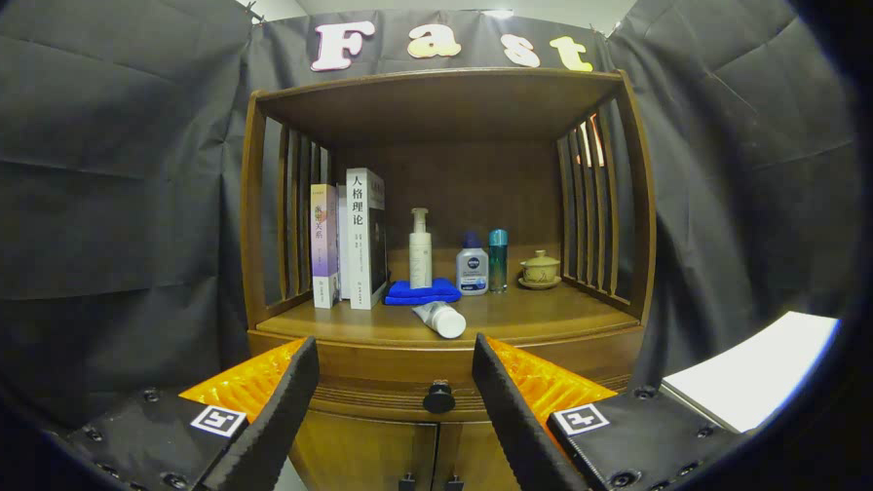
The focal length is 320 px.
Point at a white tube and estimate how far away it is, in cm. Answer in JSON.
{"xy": [438, 316], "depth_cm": 36.6}
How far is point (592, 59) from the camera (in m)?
1.181
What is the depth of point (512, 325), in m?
0.390
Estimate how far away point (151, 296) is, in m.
0.640
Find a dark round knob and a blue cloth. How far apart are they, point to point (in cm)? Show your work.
Dark round knob: at (438, 400), depth ≈ 30.3 cm
Blue cloth: at (404, 296), depth ≈ 53.3 cm
Offset across the image ≈ 8.9 cm
Depth offset = 53.3 - 30.3 = 23.0 cm
Distance = √(offset across the image² + depth offset²) = √(8.9² + 23.0²) = 24.7 cm
